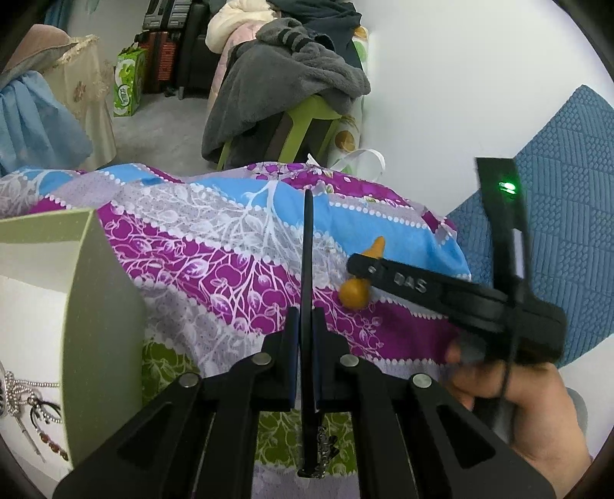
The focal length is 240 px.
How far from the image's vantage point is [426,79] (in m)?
0.438

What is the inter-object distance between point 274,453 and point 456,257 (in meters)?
0.301

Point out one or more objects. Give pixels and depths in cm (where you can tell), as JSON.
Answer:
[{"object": "green stool", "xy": [294, 137], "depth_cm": 55.0}, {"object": "pale green box", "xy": [96, 326]}, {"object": "blue textured mat", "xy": [568, 215]}, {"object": "green carton", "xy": [129, 82]}, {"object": "patterned cloth", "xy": [215, 245], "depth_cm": 19.1}, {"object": "small metal charm", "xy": [325, 447]}]

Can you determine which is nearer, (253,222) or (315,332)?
(315,332)

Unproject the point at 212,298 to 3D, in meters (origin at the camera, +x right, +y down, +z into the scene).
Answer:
(-0.072, 0.035, 0.173)

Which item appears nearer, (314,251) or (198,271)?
(198,271)

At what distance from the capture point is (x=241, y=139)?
65.7cm

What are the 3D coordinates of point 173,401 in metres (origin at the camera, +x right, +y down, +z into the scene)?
(-0.037, 0.042, 0.050)

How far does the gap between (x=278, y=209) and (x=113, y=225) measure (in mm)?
162

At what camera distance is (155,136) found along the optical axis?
31.88 inches

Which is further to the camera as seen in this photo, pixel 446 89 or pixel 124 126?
pixel 124 126

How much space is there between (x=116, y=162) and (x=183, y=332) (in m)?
0.935

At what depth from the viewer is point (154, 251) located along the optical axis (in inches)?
6.38

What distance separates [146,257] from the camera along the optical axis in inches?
5.87

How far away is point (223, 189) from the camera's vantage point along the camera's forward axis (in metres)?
0.225

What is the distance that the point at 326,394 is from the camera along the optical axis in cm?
6.4

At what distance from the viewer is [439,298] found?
0.319 feet

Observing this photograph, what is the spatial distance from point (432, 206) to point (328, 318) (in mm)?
433
